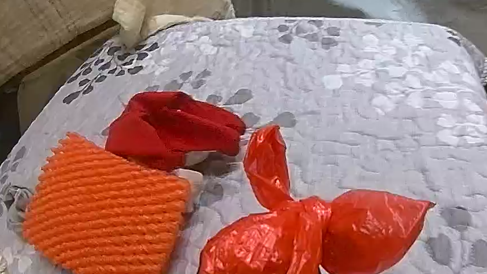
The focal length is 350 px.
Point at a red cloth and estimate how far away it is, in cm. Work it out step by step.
Location: (160, 125)
Edge pixels: (122, 113), (235, 155)
Size in pixels = √((235 − 122)² + (155 − 113)²) = 121 px
Actual size ≈ 9.7 cm
Depth = focal length × actual size ÷ size in pixels = 350 × 9.7 ÷ 121 = 28.1 cm
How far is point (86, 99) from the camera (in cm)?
42.6
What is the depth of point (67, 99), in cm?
43.6
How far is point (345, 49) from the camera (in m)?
0.387
